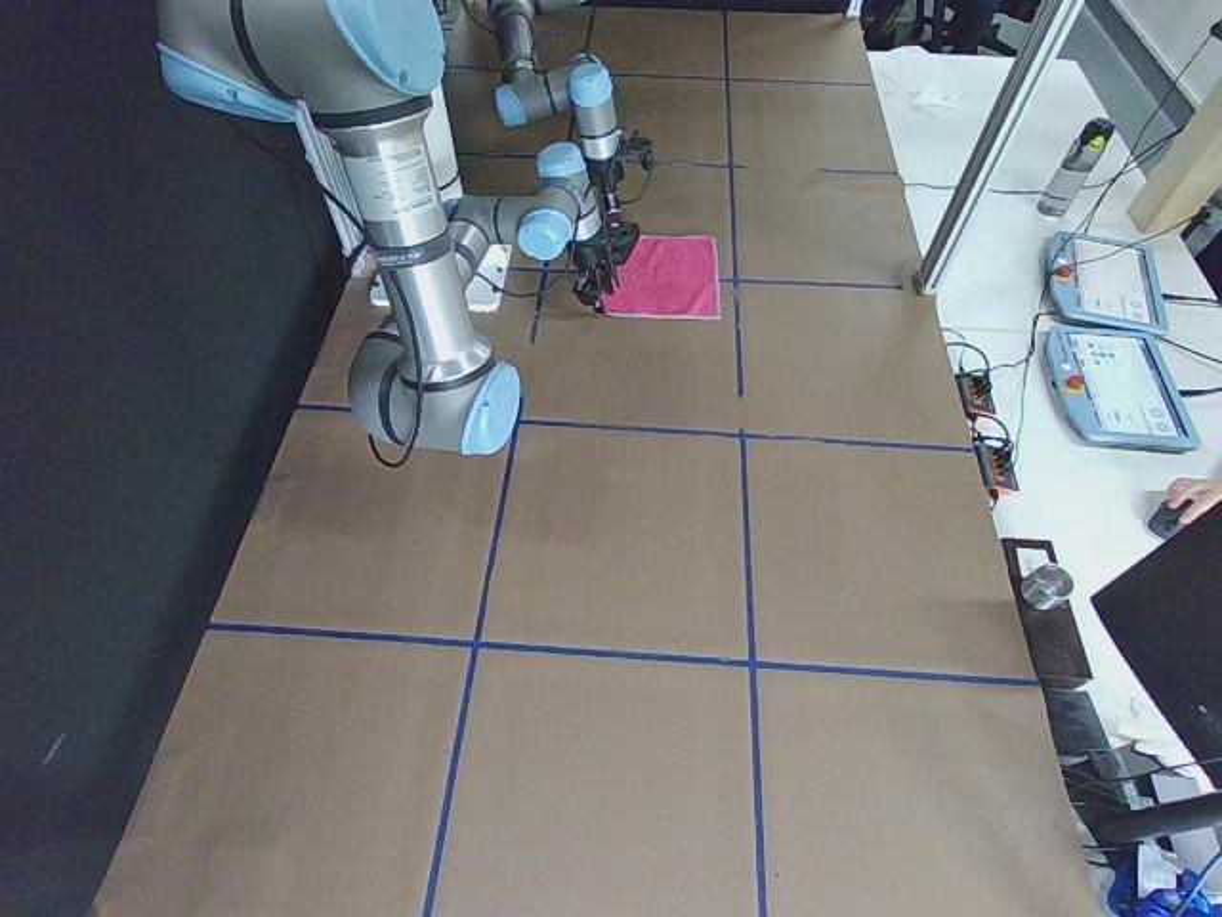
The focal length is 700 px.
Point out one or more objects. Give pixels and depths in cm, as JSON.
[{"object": "black monitor corner", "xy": [1165, 612], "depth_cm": 88.0}, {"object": "crumpled white tissue", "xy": [934, 96], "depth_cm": 203.8}, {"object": "wooden board", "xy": [1186, 172], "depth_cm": 159.5}, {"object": "small metal cup", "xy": [1045, 587], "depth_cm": 108.1}, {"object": "aluminium frame post", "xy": [1054, 29], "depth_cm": 101.5}, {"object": "black box under cup", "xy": [1056, 650], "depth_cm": 105.2}]
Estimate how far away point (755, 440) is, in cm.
122.8
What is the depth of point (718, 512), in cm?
114.7
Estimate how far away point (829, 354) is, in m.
1.348
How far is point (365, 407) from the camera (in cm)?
88.8
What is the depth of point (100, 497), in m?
0.917
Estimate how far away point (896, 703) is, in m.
0.974
